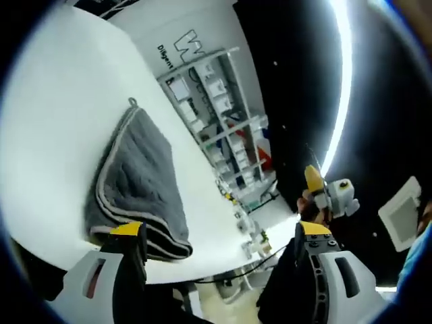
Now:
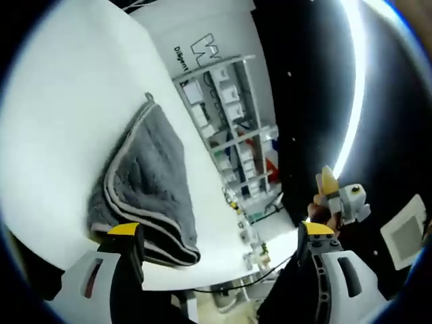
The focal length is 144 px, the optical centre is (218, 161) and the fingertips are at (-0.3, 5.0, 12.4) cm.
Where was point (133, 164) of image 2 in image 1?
[119, 171]
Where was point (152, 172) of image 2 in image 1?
[138, 177]
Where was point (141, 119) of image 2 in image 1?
[125, 127]
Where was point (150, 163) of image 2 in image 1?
[135, 168]
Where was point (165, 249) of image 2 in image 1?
[159, 245]
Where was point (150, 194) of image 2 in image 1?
[138, 196]
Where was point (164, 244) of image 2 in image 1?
[157, 240]
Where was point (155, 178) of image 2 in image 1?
[141, 182]
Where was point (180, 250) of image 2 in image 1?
[172, 244]
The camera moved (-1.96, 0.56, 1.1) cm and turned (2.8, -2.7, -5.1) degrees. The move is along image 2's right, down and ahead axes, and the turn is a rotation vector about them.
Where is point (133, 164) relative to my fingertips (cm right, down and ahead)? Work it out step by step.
Match in image 1: (119, 171)
Lens distortion: too large to triangulate
Estimated depth ≈ 13.4 cm
Right of the camera ≈ -9.1 cm
Down from the camera ≈ 0.3 cm
From the fingertips = (right, down, depth) - fingertips = (-9.1, 0.3, 13.4) - (-0.3, 5.0, 12.4) = (-8.8, -4.7, 1.0) cm
If I closed now, would that point be between the fingertips? no
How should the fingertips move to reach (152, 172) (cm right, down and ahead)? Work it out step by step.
Match in image 1: (138, 177)
Lens distortion: too large to triangulate
Estimated depth ≈ 15.6 cm
Right of the camera ≈ -7.8 cm
Down from the camera ≈ 1.3 cm
From the fingertips = (right, down, depth) - fingertips = (-7.8, 1.3, 15.6) - (-0.3, 5.0, 12.4) = (-7.5, -3.7, 3.2) cm
If I closed now, would that point be between the fingertips? no
